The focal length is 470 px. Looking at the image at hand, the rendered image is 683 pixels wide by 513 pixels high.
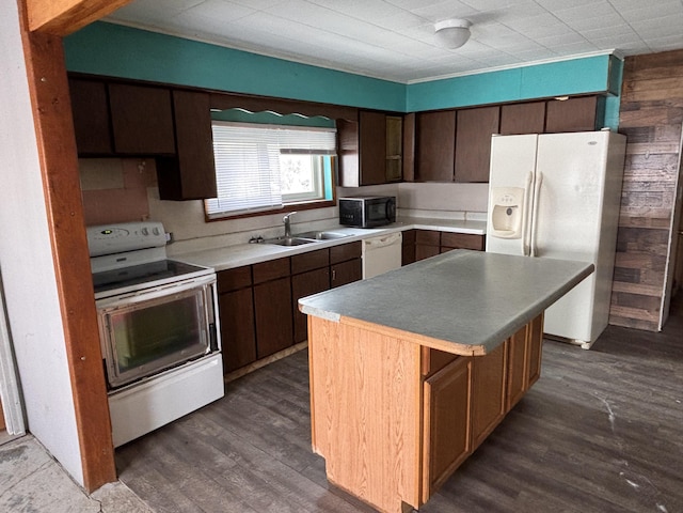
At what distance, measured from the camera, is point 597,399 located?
293 centimetres

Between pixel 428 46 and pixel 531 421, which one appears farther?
pixel 428 46

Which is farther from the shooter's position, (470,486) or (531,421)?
(531,421)

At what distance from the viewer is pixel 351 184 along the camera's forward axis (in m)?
4.57

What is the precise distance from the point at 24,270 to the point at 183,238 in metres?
1.23

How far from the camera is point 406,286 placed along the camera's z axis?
2.29 m

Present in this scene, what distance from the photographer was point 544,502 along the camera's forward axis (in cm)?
205

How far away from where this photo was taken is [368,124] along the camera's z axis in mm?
4523

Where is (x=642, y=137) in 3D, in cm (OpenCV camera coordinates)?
(251, -99, 388)

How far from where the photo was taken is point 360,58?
12.4ft

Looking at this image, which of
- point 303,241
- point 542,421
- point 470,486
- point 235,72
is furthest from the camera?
point 303,241

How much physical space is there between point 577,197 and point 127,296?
3211mm

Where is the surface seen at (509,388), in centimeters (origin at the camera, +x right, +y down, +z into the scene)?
(91, 71, 252)

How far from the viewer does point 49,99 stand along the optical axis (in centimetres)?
189

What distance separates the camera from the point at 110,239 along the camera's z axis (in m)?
2.80

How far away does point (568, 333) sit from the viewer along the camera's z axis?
12.3 ft

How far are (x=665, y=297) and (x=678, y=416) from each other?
1.70 metres

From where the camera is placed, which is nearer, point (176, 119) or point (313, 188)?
point (176, 119)

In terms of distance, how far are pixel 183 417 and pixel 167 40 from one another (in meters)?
2.32

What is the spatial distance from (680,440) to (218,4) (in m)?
3.39

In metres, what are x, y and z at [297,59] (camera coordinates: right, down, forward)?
(-0.35, -1.57, 3.70)

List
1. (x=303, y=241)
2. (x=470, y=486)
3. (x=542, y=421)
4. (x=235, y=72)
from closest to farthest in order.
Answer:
(x=470, y=486), (x=542, y=421), (x=235, y=72), (x=303, y=241)

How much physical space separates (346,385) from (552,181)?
2592mm
